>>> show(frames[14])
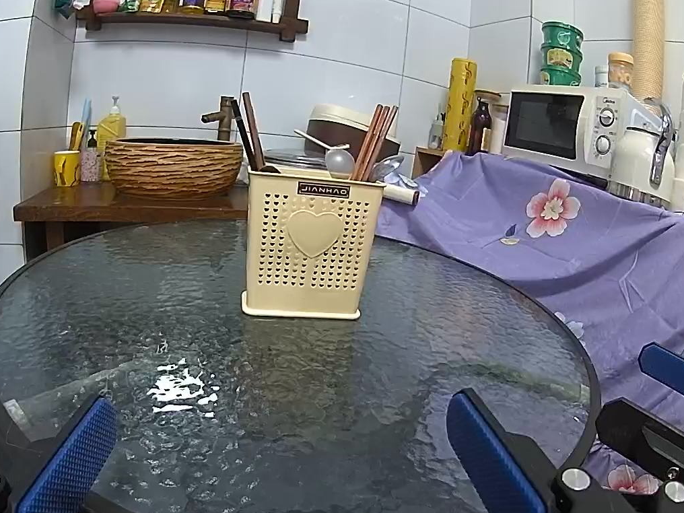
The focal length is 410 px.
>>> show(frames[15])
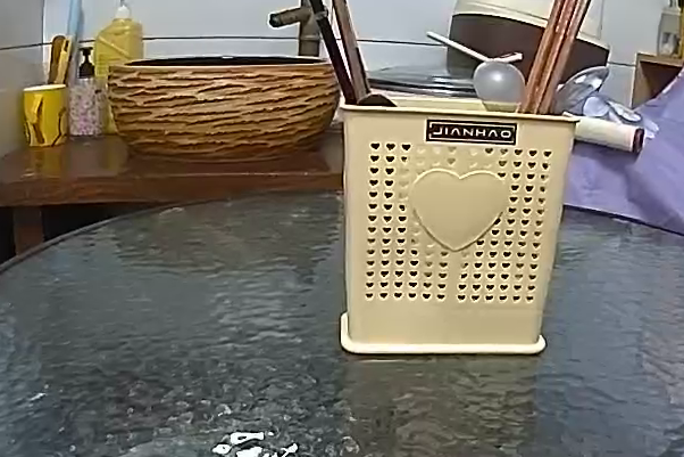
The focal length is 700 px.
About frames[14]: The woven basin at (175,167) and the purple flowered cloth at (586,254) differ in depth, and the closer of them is the purple flowered cloth.
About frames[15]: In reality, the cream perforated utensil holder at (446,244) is 13 cm wide.
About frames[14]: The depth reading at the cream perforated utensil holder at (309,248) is 43 cm.
